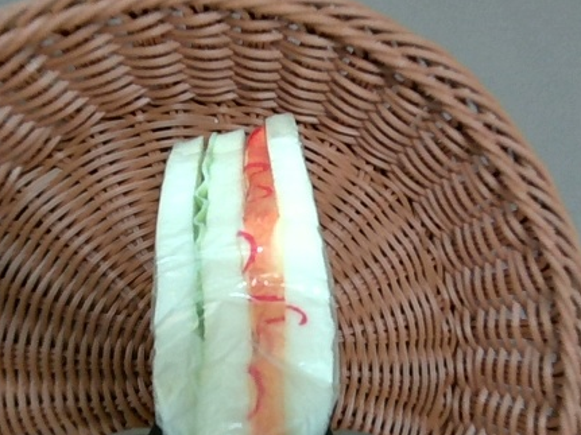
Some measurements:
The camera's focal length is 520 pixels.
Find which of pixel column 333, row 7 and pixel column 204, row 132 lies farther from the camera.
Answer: Pixel column 204, row 132
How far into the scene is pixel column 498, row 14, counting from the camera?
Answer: 256mm
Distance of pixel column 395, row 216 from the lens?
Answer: 232mm
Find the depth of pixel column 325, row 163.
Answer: 228mm
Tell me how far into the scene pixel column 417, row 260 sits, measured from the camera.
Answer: 232mm
